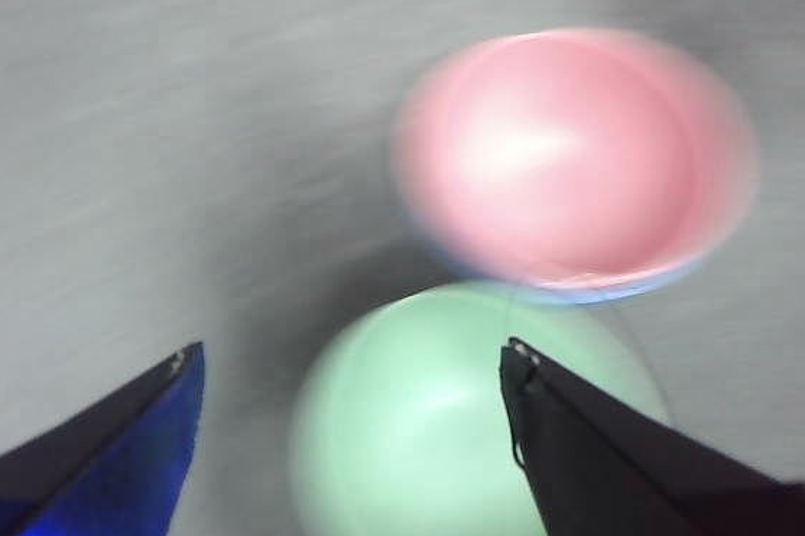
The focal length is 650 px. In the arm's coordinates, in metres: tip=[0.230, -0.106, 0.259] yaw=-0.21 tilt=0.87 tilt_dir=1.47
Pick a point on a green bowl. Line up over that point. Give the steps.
Green bowl: at (461, 431)
Going straight down, the gripper lands at: (412, 496)
Gap right in the picture ≈ 0.027 m
Gap up in the picture ≈ 0.031 m
Picture right, in the arm's axes = (cos(yaw), sin(yaw)) = (cos(-0.21), sin(-0.21)) = (0.978, -0.208)
Picture up, in the arm's axes = (-sin(yaw), cos(yaw)) = (0.208, 0.978)
Move = gap right × picture right + gap up × picture up = 0.027 × (0.978, -0.208) + 0.031 × (0.208, 0.978) = (0.033, 0.025) m
Target = tip + move = (0.230, -0.106) + (0.033, 0.025) = (0.263, -0.081) m
Length of the move = √(0.033² + 0.025²) = 0.041 m
Lined up before moving (within 0.02 m)? 0.041 ≥ 0.02, so no
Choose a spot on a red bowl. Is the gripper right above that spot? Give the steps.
Red bowl: at (577, 155)
Going straight down, the gripper lands at: (412, 496)
Gap right in the picture ≈ 0.108 m
Gap up in the picture ≈ 0.186 m
Picture right, in the arm's axes = (cos(yaw), sin(yaw)) = (cos(-0.21), sin(-0.21)) = (0.978, -0.208)
Picture up, in the arm's axes = (-sin(yaw), cos(yaw)) = (0.208, 0.978)
Move = gap right × picture right + gap up × picture up = 0.108 × (0.978, -0.208) + 0.186 × (0.208, 0.978) = (0.144, 0.159) m
Target = tip + move = (0.230, -0.106) + (0.144, 0.159) = (0.374, 0.053) m
Length of the move = √(0.144² + 0.159²) = 0.215 m
Lined up (within 0.02 m)? 0.215 ≥ 0.02, so no
